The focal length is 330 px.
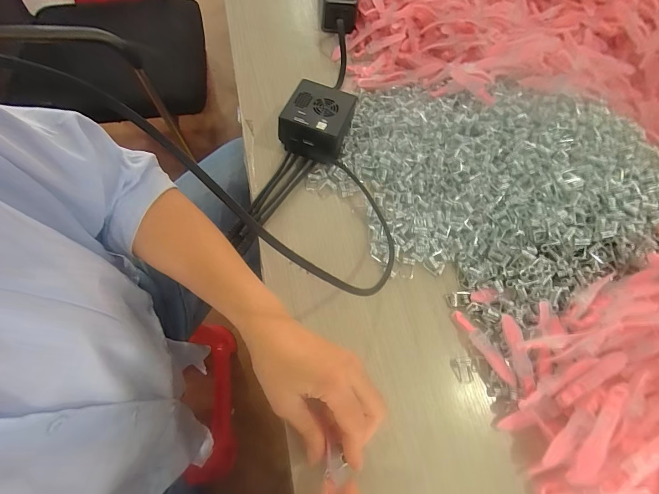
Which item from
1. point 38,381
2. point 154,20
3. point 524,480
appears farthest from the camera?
point 154,20

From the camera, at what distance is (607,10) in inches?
19.74

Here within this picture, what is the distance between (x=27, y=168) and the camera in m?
0.221

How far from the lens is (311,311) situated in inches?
12.75

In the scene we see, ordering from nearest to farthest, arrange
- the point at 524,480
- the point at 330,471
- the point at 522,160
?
the point at 330,471 < the point at 524,480 < the point at 522,160

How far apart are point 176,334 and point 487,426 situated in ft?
1.251

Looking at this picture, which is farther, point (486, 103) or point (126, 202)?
point (486, 103)

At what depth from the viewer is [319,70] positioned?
482mm

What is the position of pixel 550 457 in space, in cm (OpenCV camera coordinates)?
(17.9, 17.1, 26.9)

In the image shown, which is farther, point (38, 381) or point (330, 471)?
point (330, 471)

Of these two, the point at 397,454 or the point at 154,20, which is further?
the point at 154,20

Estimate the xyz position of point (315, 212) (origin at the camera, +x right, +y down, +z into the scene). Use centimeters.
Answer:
(-1.6, -3.9, 38.0)

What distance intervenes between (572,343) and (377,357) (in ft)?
0.565

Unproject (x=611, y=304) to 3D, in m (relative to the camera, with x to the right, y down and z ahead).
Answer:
(0.268, 0.054, 0.315)

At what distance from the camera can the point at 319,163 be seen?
0.405 metres

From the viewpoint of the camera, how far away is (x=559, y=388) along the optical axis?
28.5cm

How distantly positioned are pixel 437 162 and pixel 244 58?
33.3 centimetres

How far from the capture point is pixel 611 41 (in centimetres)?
52.9

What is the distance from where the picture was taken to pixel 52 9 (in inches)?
41.83

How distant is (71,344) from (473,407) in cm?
32.0

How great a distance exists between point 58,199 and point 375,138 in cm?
32.7

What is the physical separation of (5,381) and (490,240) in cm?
41.4

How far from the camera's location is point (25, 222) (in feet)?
0.671
